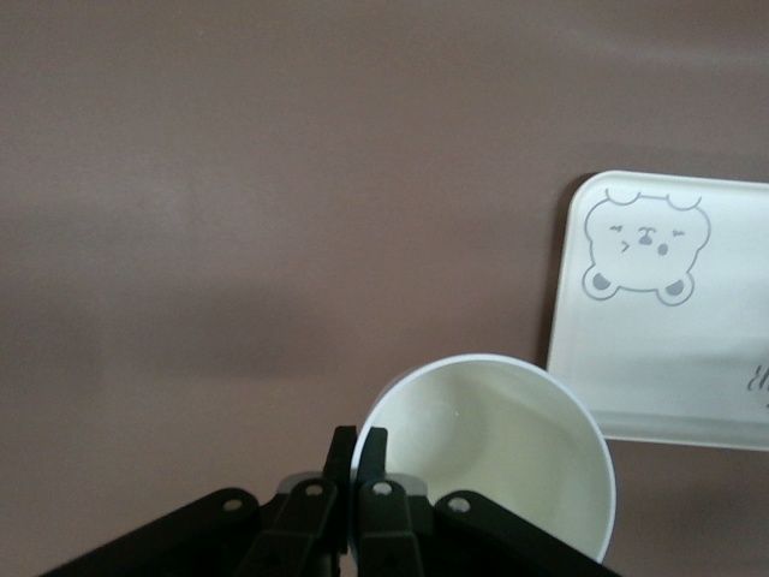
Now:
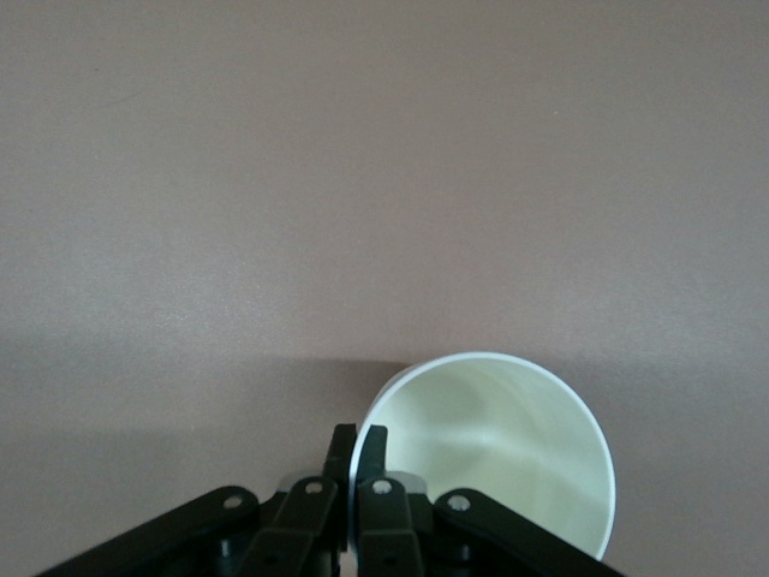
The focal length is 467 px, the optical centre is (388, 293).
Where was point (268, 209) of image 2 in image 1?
[127, 226]
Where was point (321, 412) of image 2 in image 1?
[174, 342]
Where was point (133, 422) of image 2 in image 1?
[75, 350]
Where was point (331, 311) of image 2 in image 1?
[172, 286]
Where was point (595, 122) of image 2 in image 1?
[332, 150]
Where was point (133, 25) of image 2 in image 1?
[22, 107]
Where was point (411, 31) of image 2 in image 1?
[202, 94]
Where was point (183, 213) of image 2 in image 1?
[78, 231]
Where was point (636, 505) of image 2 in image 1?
[359, 389]
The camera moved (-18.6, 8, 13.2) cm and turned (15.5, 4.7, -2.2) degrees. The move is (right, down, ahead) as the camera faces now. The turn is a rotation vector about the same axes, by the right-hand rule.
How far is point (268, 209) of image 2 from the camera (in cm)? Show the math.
In image 1: (127, 226)
Lens distortion: small
Without the rotation = (127, 226) rotated by (-15.5, -4.7, 2.2) degrees = (76, 342)
Shift in x = 76 − 268 = -192 px
Pixels from centre = 76 − 388 = -312 px
Depth = (focal length × move right − pixels from centre × move ahead) ÷ shift = (467 × (-18.6) − (-312) × 13.2) ÷ (-192) = (-8686.2 − (-4118.4)) ÷ (-192) = -4567.8 ÷ (-192) = 23.8 cm
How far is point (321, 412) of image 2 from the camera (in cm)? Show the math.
In image 1: (174, 342)
Lens distortion: small
Without the rotation = (174, 342) rotated by (-15.5, -4.7, 2.2) degrees = (104, 472)
Shift in x = 104 − 321 = -217 px
Pixels from centre = 104 − 388 = -284 px
Depth = (focal length × move right − pixels from centre × move ahead) ÷ shift = (467 × (-18.6) − (-284) × 13.2) ÷ (-217) = (-8686.2 − (-3748.8)) ÷ (-217) = -4937.4 ÷ (-217) = 22.8 cm
